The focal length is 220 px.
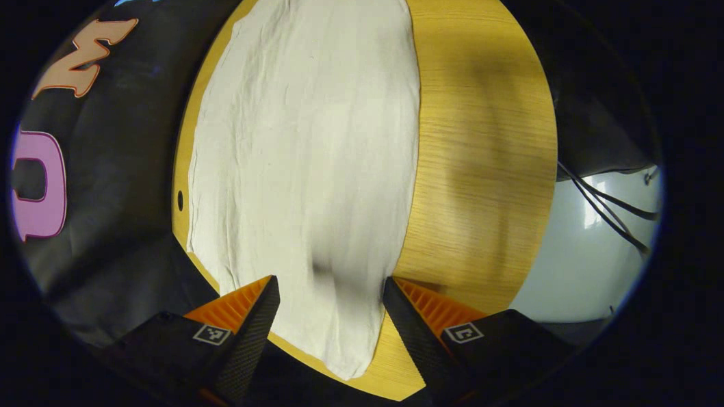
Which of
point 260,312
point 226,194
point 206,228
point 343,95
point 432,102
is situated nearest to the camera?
point 260,312

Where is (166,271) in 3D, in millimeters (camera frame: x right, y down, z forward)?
(-538, 236, 407)

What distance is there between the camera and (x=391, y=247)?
0.152 meters

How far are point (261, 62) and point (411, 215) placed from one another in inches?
11.23

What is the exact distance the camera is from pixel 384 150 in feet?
0.489

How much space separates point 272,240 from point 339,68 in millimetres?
205

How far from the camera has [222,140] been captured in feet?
0.852

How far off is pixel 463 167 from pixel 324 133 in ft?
0.374

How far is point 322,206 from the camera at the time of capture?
0.178 meters

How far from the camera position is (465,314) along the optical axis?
89mm

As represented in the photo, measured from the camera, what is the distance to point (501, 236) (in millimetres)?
116

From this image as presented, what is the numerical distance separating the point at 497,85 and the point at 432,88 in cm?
4.8

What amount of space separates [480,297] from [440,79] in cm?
17.2

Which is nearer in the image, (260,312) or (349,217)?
(260,312)

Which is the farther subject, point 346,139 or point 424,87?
point 346,139

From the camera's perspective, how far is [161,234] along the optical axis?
1.387ft

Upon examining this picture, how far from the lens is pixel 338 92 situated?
0.537ft

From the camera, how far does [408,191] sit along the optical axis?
5.66 inches

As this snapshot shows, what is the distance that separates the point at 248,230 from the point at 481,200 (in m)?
0.239

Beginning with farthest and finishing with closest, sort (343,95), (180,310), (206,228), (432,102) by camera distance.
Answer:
(180,310) → (206,228) → (343,95) → (432,102)

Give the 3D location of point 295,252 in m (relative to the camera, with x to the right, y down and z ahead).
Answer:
(-0.062, 0.054, 0.197)

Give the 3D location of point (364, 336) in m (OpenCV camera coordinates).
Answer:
(0.007, 0.137, 0.165)

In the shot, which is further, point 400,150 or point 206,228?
point 206,228
